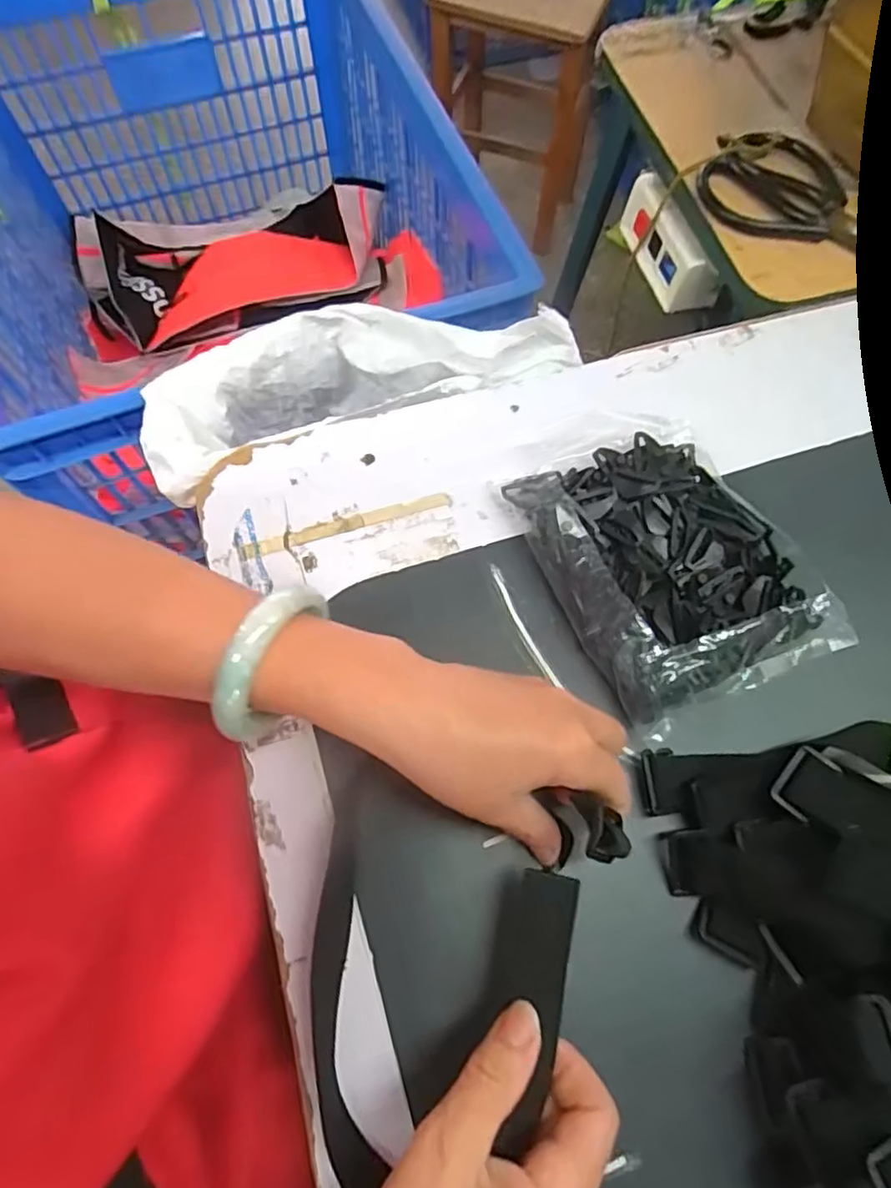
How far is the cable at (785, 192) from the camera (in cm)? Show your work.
Endpoints: (696, 176), (847, 198)
Actual size ≈ 11.9 cm
Size in the image = √((847 − 696)² + (198 − 176)²) = 153 px
Focal length ≈ 630 px
Depth = focal length × actual size / size in the image = 630 × 11.9 / 153 = 49.0 cm
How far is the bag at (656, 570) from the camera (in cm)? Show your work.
Endpoints: (615, 440), (744, 690)
Actual size ≈ 16.4 cm
Size in the image = √((744 − 615)² + (690 − 440)²) = 281 px
Depth = focal length × actual size / size in the image = 630 × 16.4 / 281 = 36.8 cm
